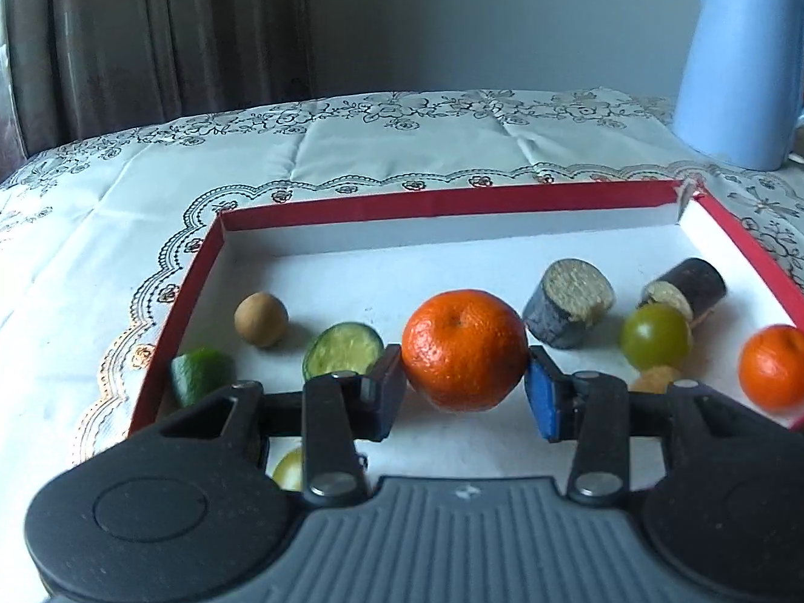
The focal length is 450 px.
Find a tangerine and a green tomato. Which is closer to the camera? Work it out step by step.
Tangerine: pixel (464, 343), depth ≈ 13.2 cm
Green tomato: pixel (656, 337), depth ≈ 18.6 cm
Depths: 13.2 < 18.6
Closer to the camera: tangerine
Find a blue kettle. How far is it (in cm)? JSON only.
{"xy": [740, 110], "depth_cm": 40.6}
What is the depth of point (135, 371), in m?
0.184
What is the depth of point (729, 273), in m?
0.254
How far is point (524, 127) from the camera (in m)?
0.463
